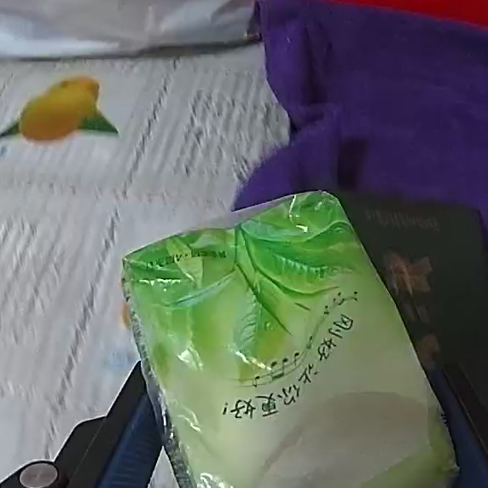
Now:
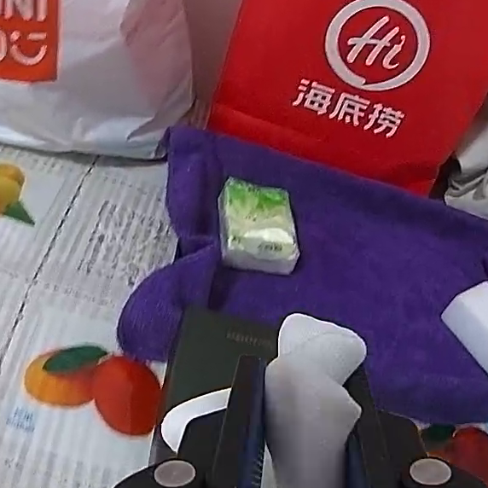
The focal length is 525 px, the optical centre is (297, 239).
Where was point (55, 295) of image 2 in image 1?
[151, 206]
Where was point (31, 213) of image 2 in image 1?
[112, 122]
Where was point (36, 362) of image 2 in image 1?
hidden
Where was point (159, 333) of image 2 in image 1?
hidden
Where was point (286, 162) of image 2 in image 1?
[399, 20]
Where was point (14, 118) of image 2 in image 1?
[76, 23]
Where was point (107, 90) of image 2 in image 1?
out of view
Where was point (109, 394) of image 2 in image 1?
hidden
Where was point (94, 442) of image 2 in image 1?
hidden
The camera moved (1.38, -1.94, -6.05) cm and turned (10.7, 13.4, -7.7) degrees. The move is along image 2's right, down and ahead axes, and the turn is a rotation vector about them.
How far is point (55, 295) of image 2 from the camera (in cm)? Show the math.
Same point in image 1: (151, 206)
Lens distortion: too large to triangulate
Depth ≈ 31.4 cm
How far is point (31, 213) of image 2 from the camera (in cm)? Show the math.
Same point in image 1: (112, 122)
Lens distortion: too large to triangulate
Depth ≈ 35.1 cm
